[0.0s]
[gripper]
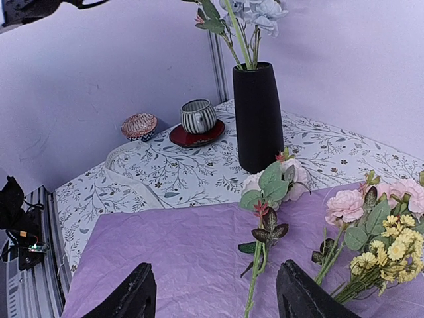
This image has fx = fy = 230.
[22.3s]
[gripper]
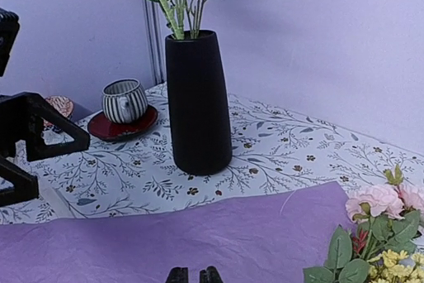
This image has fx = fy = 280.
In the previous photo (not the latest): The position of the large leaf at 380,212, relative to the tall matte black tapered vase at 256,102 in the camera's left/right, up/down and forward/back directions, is 15.9 centimeters to the right, 16.9 centimeters down and 12.5 centimeters back.
